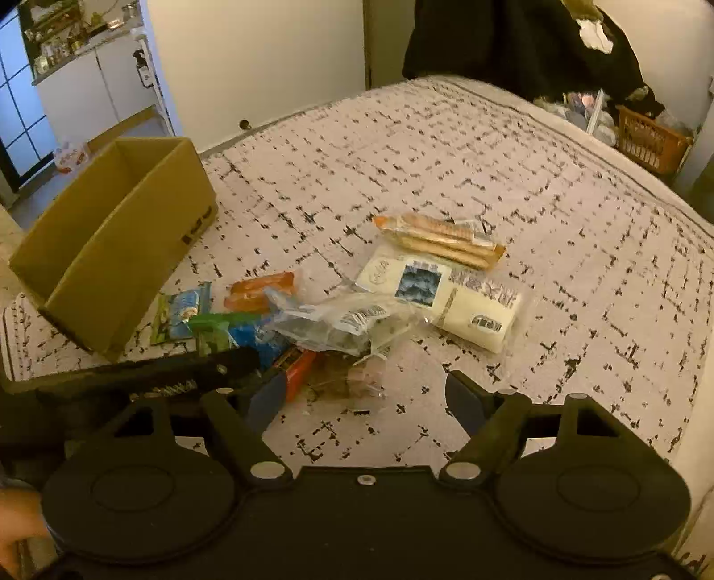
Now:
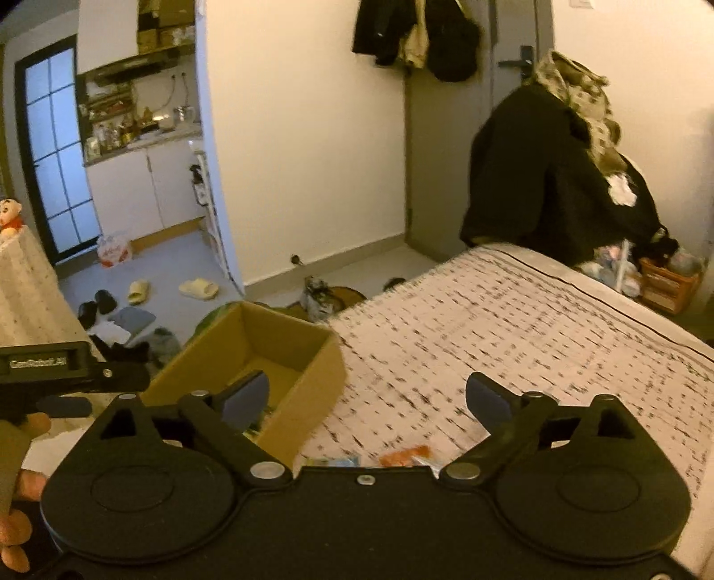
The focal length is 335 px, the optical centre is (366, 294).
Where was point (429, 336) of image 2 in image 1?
[333, 154]
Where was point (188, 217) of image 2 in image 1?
[143, 106]
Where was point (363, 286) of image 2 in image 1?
hidden
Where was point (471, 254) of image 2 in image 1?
[406, 82]
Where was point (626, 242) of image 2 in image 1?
[601, 92]
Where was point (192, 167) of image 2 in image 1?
[135, 53]
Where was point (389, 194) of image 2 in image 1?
[345, 53]
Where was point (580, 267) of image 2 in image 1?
[543, 104]
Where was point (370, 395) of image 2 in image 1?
[246, 218]
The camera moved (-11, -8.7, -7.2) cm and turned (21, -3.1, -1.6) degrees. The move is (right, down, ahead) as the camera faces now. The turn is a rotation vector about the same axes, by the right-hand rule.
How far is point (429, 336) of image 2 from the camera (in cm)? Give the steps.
In image 1: (333, 154)
Lens distortion: too large to triangulate
Depth by eye ≈ 49.0 cm
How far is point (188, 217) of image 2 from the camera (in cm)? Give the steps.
In image 1: (143, 106)
Lens distortion: too large to triangulate
Depth by eye ≈ 220.7 cm
